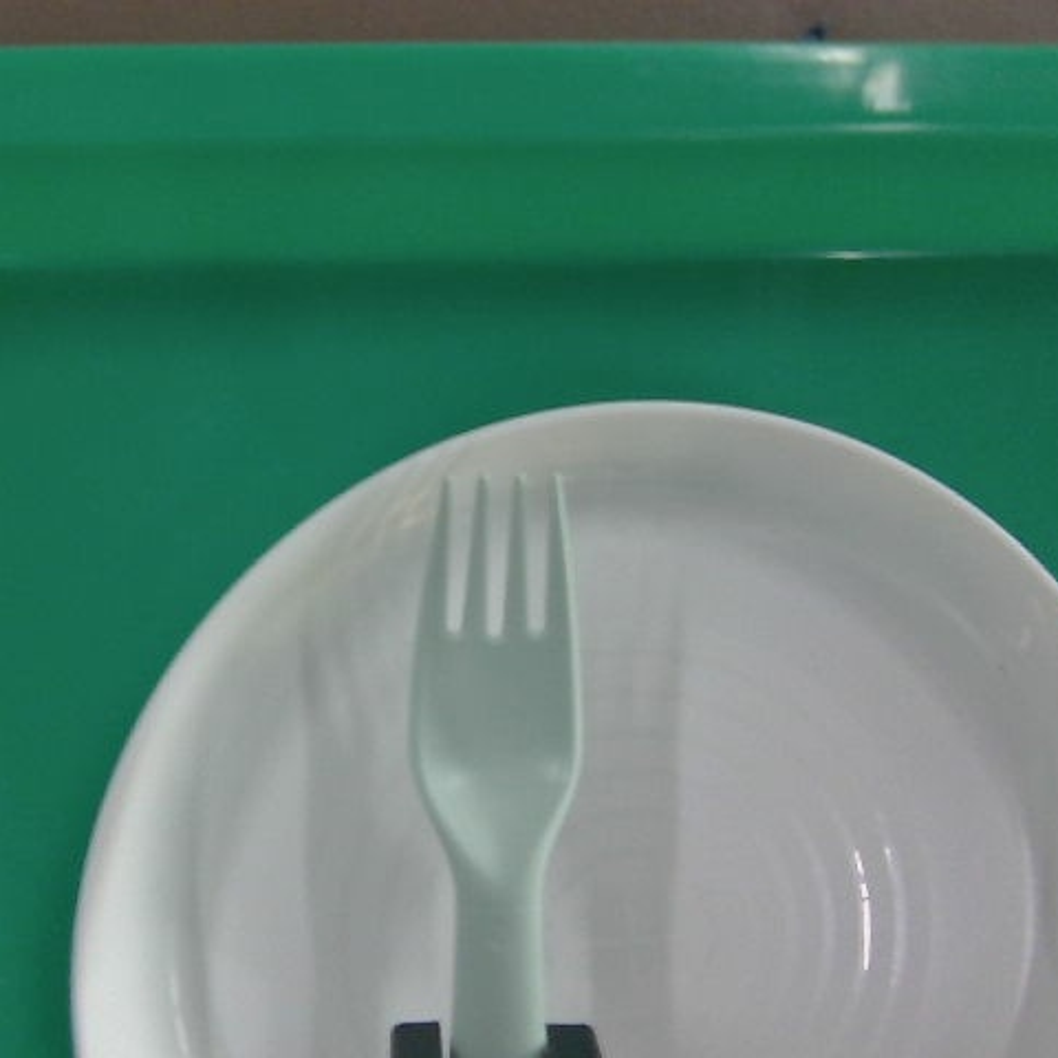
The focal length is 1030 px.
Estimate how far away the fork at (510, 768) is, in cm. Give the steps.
Real size ≈ 2.6 cm
Edge pixels: (413, 768), (578, 768)
Apparent size = 578 - 413 = 165 px
Depth = focal length × real size / apparent size = 1030 × 2.6 / 165 = 16.2 cm
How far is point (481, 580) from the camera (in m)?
0.17
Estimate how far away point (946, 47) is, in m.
0.15
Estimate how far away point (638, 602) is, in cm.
17.4
